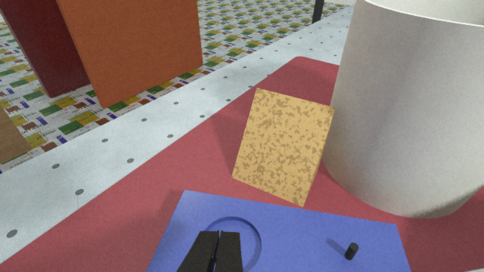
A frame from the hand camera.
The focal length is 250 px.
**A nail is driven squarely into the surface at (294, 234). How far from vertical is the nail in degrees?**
0

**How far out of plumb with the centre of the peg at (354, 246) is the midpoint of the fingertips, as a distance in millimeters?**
66

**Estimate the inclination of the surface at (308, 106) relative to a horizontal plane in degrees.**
55

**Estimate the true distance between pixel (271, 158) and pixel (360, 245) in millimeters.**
78

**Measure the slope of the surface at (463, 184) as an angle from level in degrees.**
88

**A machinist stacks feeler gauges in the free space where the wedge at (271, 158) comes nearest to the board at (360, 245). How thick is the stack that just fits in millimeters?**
15

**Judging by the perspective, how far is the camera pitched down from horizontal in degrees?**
39

